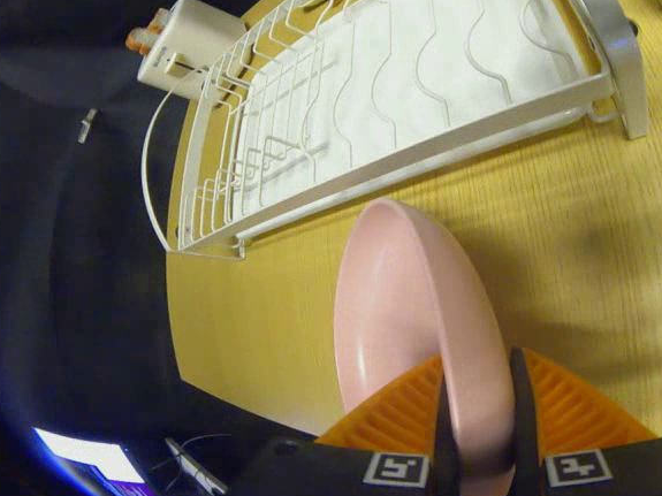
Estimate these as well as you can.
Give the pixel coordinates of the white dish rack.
(400, 76)
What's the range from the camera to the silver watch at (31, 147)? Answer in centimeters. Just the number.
not in this picture
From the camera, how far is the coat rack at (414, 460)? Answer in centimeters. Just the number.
no coat rack in view
